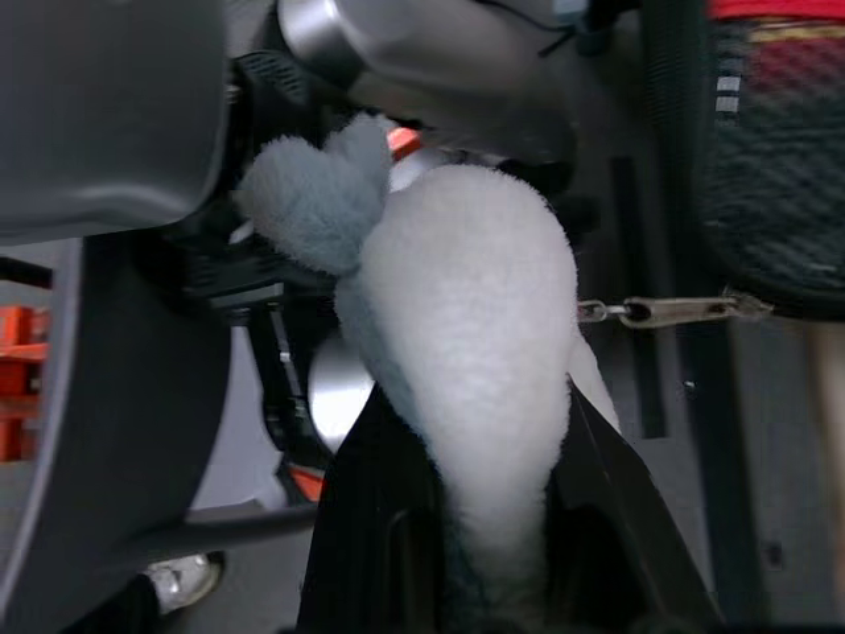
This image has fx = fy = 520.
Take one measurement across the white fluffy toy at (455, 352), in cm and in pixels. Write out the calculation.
Physical span ≈ 3.1 cm
Edge pixels: (387, 396), (576, 276)
Apparent span = sqrt((576 - 387)^2 + (396 - 276)^2) = 224 px
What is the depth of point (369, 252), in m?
0.069
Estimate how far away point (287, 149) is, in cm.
7.0
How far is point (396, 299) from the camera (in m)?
0.065
